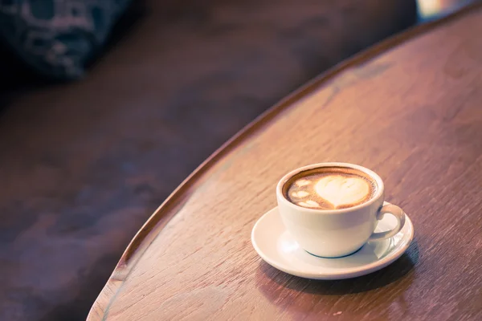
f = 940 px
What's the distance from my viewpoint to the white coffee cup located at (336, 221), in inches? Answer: 33.5 inches
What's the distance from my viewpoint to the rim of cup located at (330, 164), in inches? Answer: 36.5 inches
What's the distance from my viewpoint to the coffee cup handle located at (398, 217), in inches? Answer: 34.4 inches
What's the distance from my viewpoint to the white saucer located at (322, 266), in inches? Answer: 34.3 inches
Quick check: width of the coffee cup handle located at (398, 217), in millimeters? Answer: 26 millimeters
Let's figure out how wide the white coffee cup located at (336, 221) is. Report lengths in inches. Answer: 4.4 inches
